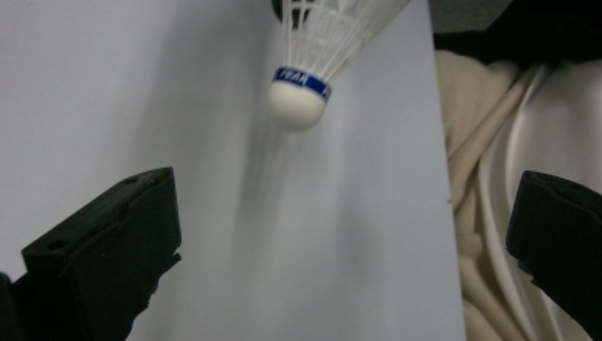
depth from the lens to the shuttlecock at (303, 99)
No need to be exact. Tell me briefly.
Roughly 13 centimetres from the viewpoint.

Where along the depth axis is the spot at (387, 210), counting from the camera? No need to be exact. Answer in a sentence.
It's roughly 21 centimetres from the lens.

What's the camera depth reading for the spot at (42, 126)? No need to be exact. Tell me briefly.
25 centimetres from the camera.

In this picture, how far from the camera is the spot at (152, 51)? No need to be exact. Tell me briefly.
Looks like 27 centimetres.

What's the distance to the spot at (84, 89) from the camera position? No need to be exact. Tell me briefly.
About 26 centimetres from the camera.

